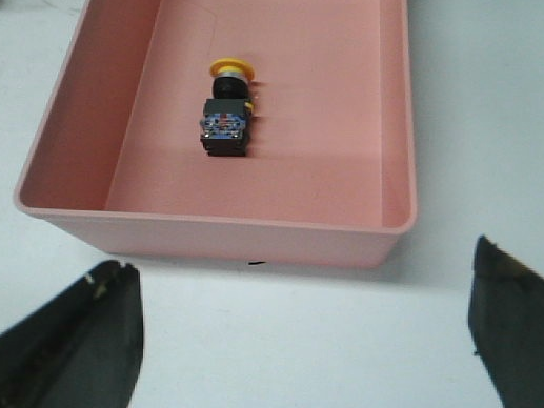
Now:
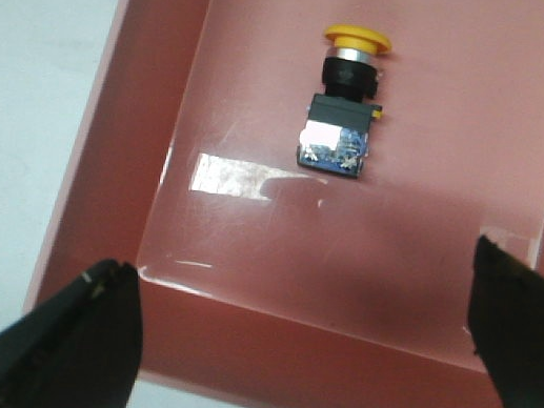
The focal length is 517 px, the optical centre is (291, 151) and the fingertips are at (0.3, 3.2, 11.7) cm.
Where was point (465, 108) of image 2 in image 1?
[312, 104]
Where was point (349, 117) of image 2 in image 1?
[231, 107]
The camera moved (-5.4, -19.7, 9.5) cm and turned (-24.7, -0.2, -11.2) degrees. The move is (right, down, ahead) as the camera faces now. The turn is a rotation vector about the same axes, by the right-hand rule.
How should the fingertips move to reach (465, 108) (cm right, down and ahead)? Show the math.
In image 1: (312, 104)
Lens distortion: small
Corrected for the turn = (312, 104) rotated by (24.7, 0.2, 11.2) degrees = (351, -138)
Shift in y = -138 − 108 = -246 px
Pixels from centre = -138 − 151 = -289 px
Depth = (focal length × move down − pixels from centre × move ahead) / shift = (517 × (-19.7) − (-289) × 9.5) / (-246) = (-10184.9 − (-2745.5)) / (-246) = -7439.4 / (-246) = 30.2 cm
Right of the camera = (x − centre x) × depth / focal length = (465 − 291) × 30.2 / 517 = 10.2 cm
Down from the camera = (y − centre y) × depth / focal length = (108 − 151) × 30.2 / 517 = -2.5 cm
From the fingertips = (right, down, depth) − fingertips = (10.2, -2.5, 30.2) − (0.3, 3.2, 11.7) = (9.9, -5.7, 18.5) cm
Would closing now pinch that exact spot? no
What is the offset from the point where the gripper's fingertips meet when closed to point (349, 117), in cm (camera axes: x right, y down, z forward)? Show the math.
In image 1: (231, 107)
Lens distortion: small
Corrected for the turn = (231, 107) rotated by (24.7, 0.2, 11.2) degrees = (259, -154)
Shift in y = -154 − 117 = -271 px
Pixels from centre = -154 − 151 = -305 px
Depth = (focal length × move down − pixels from centre × move ahead) / shift = (517 × (-19.7) − (-305) × 9.5) / (-271) = (-10184.9 − (-2897.5)) / (-271) = -7287.4 / (-271) = 26.9 cm
Right of the camera = (x − centre x) × depth / focal length = (349 − 291) × 26.9 / 517 = 3.0 cm
Down from the camera = (y − centre y) × depth / focal length = (117 − 151) × 26.9 / 517 = -1.8 cm
From the fingertips = (right, down, depth) − fingertips = (3.0, -1.8, 26.9) − (0.3, 3.2, 11.7) = (2.7, -5.0, 15.2) cm
Would closing now pinch that exact spot? no
